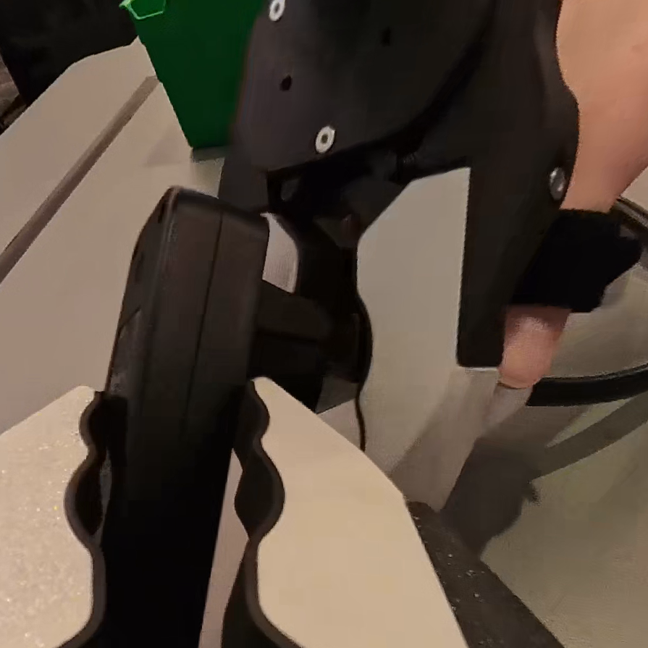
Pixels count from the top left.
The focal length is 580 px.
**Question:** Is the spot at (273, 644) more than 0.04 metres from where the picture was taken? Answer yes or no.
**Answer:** yes

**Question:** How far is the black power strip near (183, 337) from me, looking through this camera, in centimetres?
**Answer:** about 11.9 centimetres

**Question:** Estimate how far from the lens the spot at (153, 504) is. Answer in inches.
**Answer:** about 4.3 inches

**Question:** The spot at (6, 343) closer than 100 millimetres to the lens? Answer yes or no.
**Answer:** no

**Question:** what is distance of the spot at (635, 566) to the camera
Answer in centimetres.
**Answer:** about 18.5 centimetres

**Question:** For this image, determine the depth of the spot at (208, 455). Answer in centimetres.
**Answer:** about 11.7 centimetres

